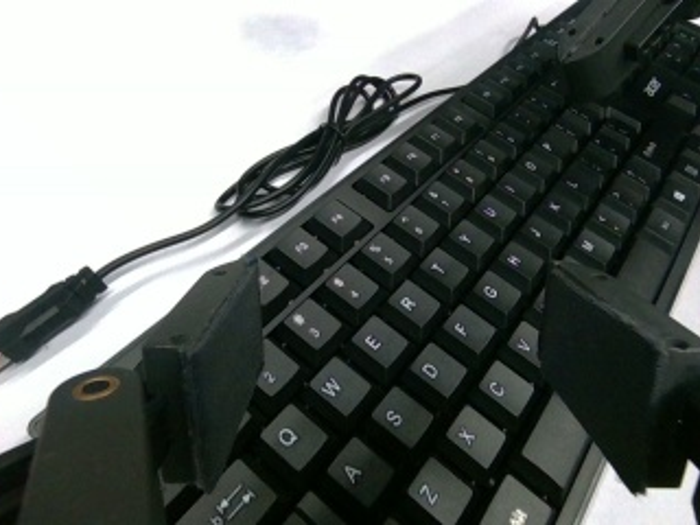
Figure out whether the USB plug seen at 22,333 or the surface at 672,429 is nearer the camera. surface at 672,429
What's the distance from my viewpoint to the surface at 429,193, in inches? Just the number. 7
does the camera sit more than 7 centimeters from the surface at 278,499 yes
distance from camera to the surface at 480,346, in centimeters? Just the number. 15
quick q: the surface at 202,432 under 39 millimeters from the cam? no
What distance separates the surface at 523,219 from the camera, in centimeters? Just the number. 19
